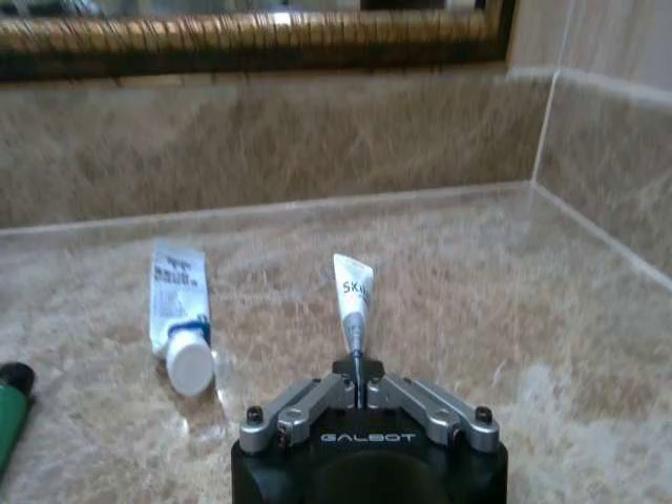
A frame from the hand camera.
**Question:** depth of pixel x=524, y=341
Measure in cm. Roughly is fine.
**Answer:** 29 centimeters.

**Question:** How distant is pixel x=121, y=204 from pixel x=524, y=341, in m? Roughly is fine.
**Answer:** 0.47 meters.

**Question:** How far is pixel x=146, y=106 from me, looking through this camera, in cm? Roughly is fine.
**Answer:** 40 centimeters.

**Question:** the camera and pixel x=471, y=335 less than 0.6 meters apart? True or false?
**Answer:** True.

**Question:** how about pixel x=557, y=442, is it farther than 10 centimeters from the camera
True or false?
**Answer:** True.

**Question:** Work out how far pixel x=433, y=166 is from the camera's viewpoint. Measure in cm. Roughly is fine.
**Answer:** 48 centimeters.

